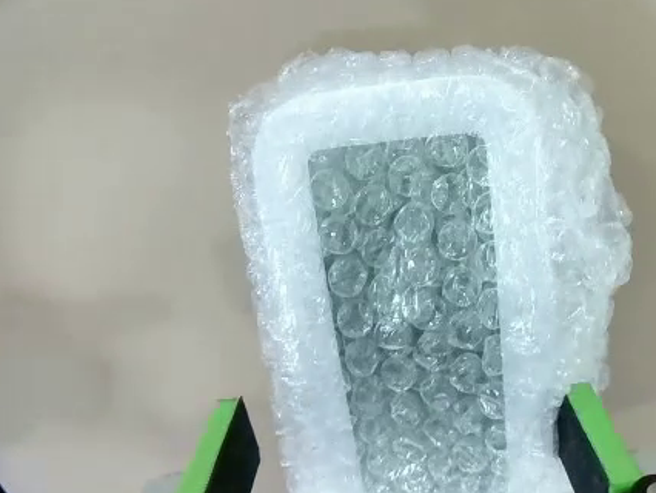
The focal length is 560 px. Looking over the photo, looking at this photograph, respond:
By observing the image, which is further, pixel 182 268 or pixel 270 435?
pixel 270 435

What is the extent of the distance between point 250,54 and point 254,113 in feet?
0.186

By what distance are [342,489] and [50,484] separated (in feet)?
0.991

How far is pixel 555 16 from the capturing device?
0.477 feet

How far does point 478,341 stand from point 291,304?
47mm

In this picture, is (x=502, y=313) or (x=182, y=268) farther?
(x=182, y=268)

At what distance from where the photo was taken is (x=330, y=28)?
166 millimetres

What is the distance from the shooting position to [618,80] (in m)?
0.147

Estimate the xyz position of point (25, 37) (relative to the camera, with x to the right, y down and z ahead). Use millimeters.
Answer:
(-129, -85, 199)

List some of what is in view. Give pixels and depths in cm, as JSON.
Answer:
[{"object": "bubble-wrapped clock", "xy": [425, 359], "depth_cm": 13.4}]

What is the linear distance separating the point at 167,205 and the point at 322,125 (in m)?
0.107

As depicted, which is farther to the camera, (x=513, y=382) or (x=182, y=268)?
(x=182, y=268)

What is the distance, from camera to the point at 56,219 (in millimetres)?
233

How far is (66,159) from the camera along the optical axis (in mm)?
217

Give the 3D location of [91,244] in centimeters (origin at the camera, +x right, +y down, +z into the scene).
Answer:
(-10.4, -0.1, 23.2)

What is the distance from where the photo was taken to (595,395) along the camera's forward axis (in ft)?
0.401

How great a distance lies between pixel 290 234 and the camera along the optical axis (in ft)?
0.442

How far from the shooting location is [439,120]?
118mm
